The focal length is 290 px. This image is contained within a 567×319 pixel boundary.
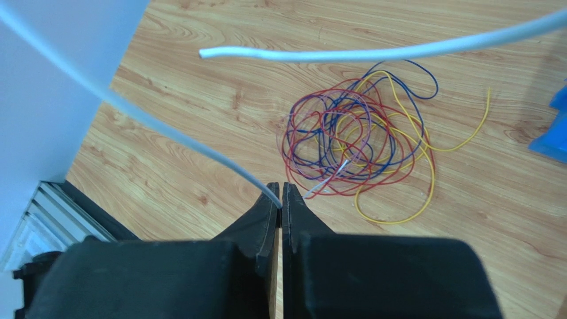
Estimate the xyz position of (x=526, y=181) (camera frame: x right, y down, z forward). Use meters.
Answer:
(0.265, 0.025, 0.304)

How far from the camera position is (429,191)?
337mm

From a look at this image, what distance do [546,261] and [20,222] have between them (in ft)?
2.981

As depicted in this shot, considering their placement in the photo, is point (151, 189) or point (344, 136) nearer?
point (344, 136)

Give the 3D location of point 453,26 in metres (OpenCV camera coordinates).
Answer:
(0.223, -0.169, 0.363)

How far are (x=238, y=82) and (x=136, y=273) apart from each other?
469mm

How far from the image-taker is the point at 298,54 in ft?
1.420

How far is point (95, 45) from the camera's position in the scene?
1.938ft

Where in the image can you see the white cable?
(200,146)

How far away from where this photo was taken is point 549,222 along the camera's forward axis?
0.953ft

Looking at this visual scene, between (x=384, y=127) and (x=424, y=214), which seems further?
(x=384, y=127)

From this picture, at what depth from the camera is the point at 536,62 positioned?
1.055 feet

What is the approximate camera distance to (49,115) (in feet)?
1.907

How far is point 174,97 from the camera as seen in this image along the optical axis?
52.5 centimetres

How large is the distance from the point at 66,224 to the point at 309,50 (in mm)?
576

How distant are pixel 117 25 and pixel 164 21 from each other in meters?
0.115

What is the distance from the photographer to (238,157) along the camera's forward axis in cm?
44.8

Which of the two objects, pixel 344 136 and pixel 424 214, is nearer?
pixel 424 214
